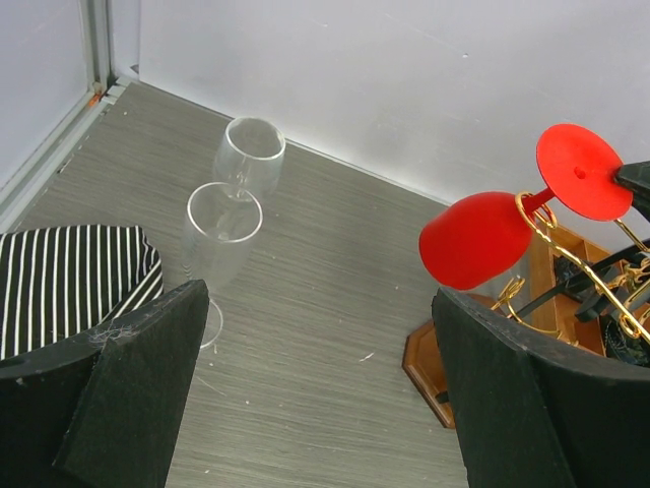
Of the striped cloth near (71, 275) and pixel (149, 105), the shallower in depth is the striped cloth near (71, 275).
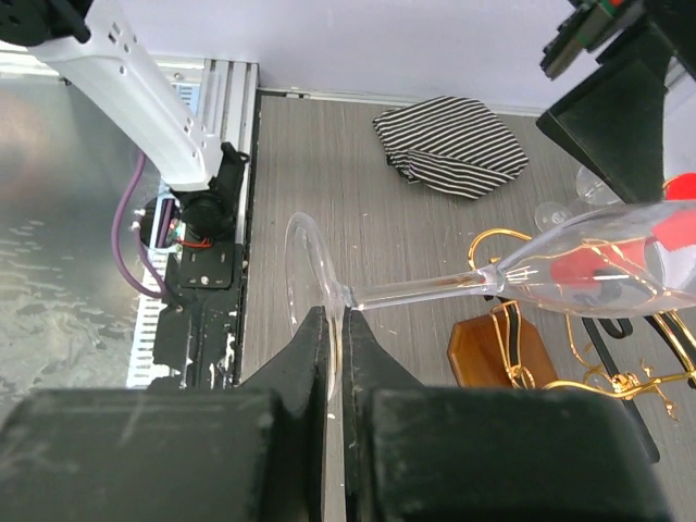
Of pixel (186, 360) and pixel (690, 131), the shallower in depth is pixel (186, 360).
